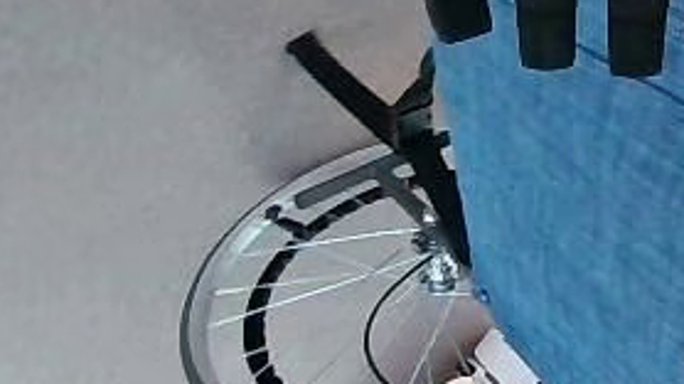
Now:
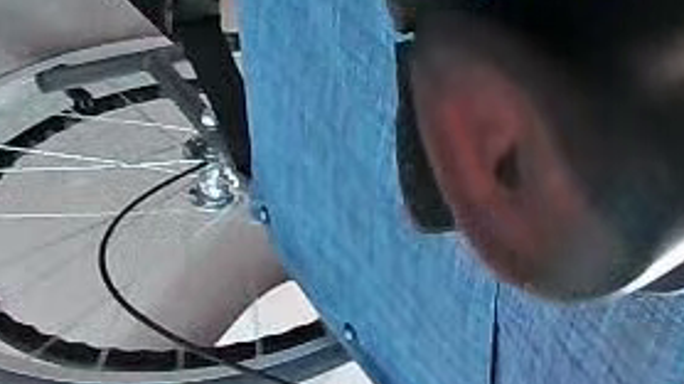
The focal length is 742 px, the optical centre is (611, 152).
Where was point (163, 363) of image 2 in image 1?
out of view
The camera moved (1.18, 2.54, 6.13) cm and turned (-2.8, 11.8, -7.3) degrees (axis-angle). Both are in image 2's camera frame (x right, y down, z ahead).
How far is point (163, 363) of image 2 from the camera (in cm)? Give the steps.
In image 1: out of view, so can't triangulate
Estimated depth: about 55.4 cm
